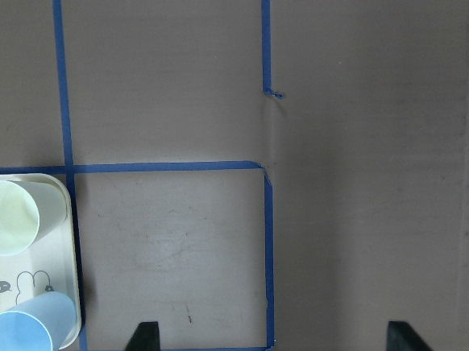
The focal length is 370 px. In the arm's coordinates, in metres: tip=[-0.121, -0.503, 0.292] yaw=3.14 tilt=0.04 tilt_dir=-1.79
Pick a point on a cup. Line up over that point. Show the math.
Cup: pixel (28, 333)
Spot straight below the gripper: (258, 223)
Offset right in the picture ≈ -0.281 m
Offset up in the picture ≈ -0.126 m
Picture right, in the arm's axes = (cos(yaw), sin(yaw)) = (cos(3.14), sin(3.14)) = (-1.000, 0.002)
Picture up, in the arm's axes = (-sin(yaw), cos(yaw)) = (-0.002, -1.000)
Move = offset right × picture right + offset up × picture up = -0.281 × (-1.000, 0.002) + (-0.126) × (-0.002, -1.000) = (0.281, 0.125) m
Target = tip + move = (-0.121, -0.503) + (0.281, 0.125) = (0.160, -0.378) m
Distance to move = √(0.281² + 0.125²) = 0.308 m
Lined up before the move (within 0.02 m)? 0.308 ≥ 0.02, so no
